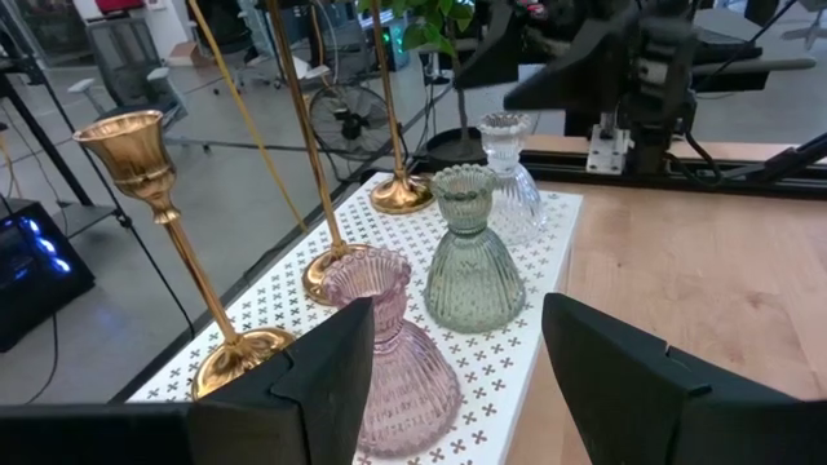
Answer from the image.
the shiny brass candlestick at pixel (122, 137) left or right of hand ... Left.
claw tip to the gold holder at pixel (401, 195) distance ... 290 millimetres.
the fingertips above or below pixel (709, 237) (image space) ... Below.
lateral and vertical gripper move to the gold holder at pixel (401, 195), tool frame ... Left by 26 millimetres; down by 42 millimetres.
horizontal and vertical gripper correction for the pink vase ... Left by 13 millimetres; down by 88 millimetres.
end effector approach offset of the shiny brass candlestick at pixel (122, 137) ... 64 millimetres.
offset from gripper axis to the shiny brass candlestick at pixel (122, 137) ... Left by 123 millimetres; up by 37 millimetres.
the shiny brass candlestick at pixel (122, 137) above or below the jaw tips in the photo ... Above.
